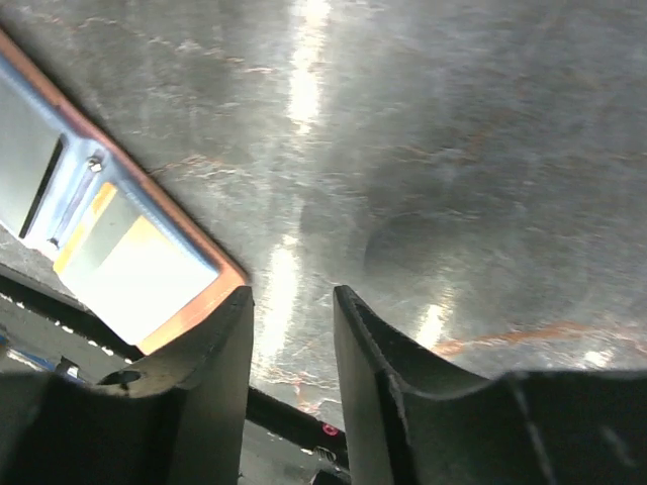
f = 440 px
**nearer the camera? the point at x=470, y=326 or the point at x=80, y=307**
The point at x=470, y=326.

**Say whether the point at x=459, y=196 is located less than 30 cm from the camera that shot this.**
Yes.

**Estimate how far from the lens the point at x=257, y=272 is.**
17.6 cm.

